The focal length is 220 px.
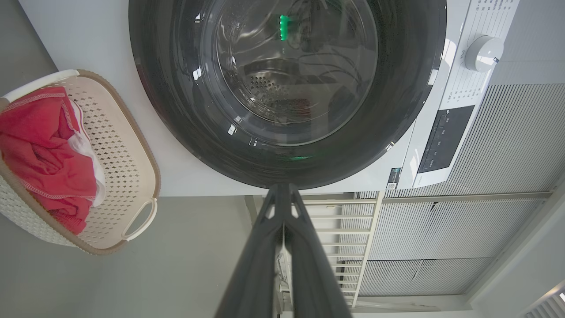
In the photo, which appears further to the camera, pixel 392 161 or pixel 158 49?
pixel 392 161

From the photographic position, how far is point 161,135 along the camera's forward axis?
1.448 ft

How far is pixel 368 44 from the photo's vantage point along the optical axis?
0.346 m

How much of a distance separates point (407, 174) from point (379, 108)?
19.4 centimetres

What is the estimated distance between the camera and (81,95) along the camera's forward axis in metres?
0.365

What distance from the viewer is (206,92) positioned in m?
0.428

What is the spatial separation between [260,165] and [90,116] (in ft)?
1.109

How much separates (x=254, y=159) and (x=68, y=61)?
38.9 cm

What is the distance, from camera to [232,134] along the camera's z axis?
470mm

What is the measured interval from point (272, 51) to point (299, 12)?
0.269ft

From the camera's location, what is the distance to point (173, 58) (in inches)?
13.64

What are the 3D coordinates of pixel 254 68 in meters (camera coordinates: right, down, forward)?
(-0.056, -0.206, 0.424)

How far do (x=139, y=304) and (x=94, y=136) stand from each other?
0.537m

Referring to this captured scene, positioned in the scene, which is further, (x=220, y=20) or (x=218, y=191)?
(x=218, y=191)

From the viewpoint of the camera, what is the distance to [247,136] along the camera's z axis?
0.480 m

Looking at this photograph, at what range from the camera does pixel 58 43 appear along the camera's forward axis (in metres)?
0.353

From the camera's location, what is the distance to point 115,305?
560mm

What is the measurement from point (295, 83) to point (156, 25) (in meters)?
0.251

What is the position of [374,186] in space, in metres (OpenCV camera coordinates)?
(0.213, 0.034, 0.505)

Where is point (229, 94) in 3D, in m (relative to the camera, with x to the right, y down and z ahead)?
(-0.111, -0.161, 0.443)
